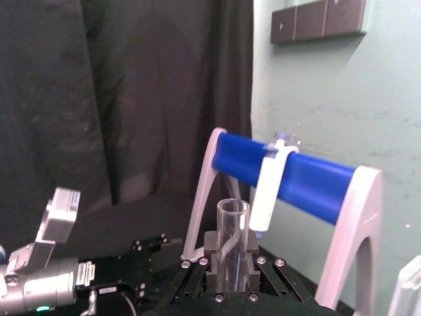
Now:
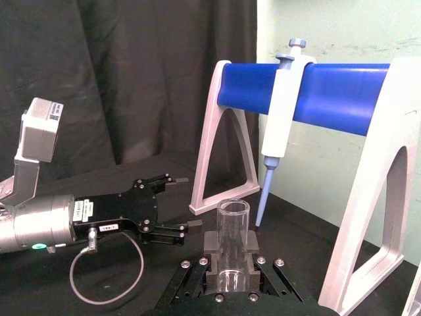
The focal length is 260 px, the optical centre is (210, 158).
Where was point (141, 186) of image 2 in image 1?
[139, 248]
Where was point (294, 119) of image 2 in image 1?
[278, 197]
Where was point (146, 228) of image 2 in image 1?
[142, 293]
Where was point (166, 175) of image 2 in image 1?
[162, 236]
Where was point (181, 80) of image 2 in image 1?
[180, 127]
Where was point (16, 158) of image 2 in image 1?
[36, 240]
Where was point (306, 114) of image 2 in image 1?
[288, 195]
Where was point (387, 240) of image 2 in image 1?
[359, 307]
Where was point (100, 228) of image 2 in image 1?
[100, 290]
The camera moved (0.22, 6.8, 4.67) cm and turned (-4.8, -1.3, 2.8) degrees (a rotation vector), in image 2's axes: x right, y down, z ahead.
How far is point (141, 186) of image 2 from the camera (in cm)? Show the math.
In image 1: (139, 248)
Lens distortion: small
With the camera's turn undone = (139, 248) rotated by (4.8, 1.3, -2.8) degrees = (151, 227)
Shift in y = 227 − 186 = 41 px
Pixels from centre = 227 − 158 = 69 px
Depth = (focal length × move down − pixels from centre × move ahead) ÷ shift = (260 × 6.8 − 69 × 4.67) ÷ 41 = (1768 − 322.23) ÷ 41 = 1445.77 ÷ 41 = 35.3 cm
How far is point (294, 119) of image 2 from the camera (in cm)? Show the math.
In image 1: (278, 197)
Lens distortion: small
With the camera's turn undone = (278, 197) rotated by (4.8, 1.3, -2.8) degrees = (285, 172)
Shift in y = 172 − 119 = 53 px
Pixels from centre = 172 − 158 = 14 px
Depth = (focal length × move down − pixels from centre × move ahead) ÷ shift = (260 × 6.8 − 14 × 4.67) ÷ 53 = (1768 − 65.38) ÷ 53 = 1702.62 ÷ 53 = 32.1 cm
